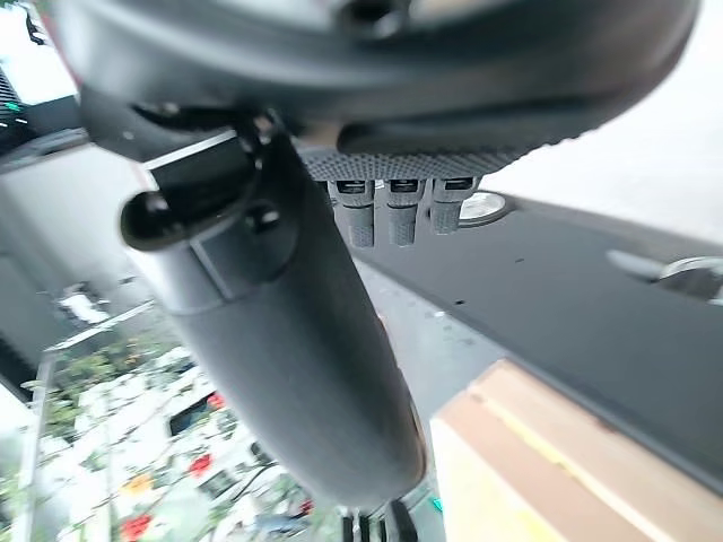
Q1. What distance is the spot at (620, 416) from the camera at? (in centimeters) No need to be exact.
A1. Depth: 37 centimeters.

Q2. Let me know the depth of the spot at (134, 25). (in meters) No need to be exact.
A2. It's about 0.04 meters away.

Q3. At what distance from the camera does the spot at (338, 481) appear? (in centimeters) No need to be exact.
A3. Estimated at 8 centimeters.

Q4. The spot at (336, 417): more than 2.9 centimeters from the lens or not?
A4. Yes

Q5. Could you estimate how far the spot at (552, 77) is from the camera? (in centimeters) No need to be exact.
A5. 5 centimeters or so.

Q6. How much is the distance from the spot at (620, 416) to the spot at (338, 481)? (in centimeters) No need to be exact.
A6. roughly 42 centimeters

